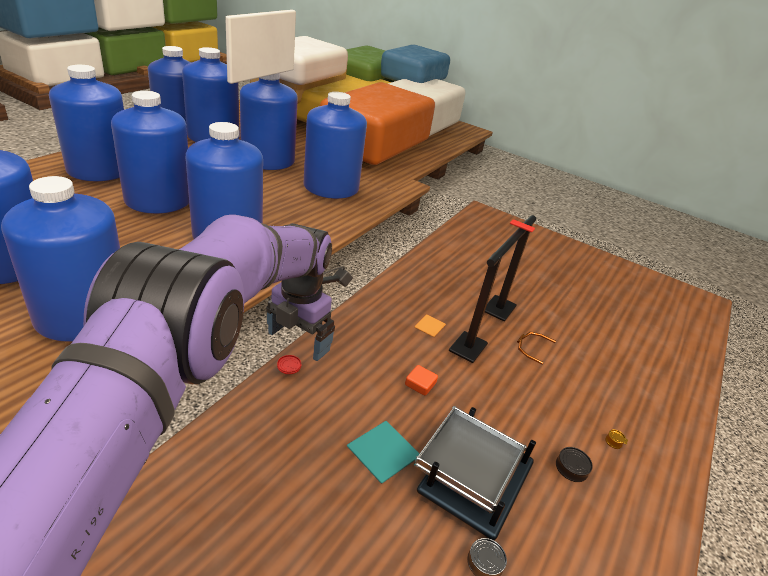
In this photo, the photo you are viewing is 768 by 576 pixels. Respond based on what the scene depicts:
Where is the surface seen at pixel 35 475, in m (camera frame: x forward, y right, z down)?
(0.313, -0.204, 0.110)

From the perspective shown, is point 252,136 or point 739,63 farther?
point 739,63

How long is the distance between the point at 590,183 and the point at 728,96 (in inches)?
40.18

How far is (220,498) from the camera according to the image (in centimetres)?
80.9

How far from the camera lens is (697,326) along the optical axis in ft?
4.443

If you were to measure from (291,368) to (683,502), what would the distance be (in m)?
0.731

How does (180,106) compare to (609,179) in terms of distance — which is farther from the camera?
(609,179)

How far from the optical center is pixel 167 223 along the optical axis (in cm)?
255.4

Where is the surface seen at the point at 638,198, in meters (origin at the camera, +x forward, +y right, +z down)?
(4.042, 1.919, -0.675)

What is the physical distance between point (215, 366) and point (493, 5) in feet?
14.047

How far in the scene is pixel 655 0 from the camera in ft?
11.401

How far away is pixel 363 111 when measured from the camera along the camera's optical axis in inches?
125.43

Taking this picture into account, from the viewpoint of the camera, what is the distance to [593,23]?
3.717 m

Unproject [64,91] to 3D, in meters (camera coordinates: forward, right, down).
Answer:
(2.537, -1.512, -0.930)

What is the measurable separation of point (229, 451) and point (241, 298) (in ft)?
1.617

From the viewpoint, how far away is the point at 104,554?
72.2 centimetres

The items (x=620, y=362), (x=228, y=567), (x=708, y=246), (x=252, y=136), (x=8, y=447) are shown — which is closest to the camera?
(x=8, y=447)

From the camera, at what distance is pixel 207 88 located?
3101 mm

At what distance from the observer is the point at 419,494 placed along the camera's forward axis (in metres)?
0.861

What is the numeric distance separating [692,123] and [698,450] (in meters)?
3.369

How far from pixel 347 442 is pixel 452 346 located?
337 millimetres

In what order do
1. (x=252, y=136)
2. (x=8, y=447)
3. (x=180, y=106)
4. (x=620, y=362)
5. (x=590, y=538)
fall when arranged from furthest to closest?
1. (x=180, y=106)
2. (x=252, y=136)
3. (x=620, y=362)
4. (x=590, y=538)
5. (x=8, y=447)

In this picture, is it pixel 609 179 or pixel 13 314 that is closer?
pixel 13 314
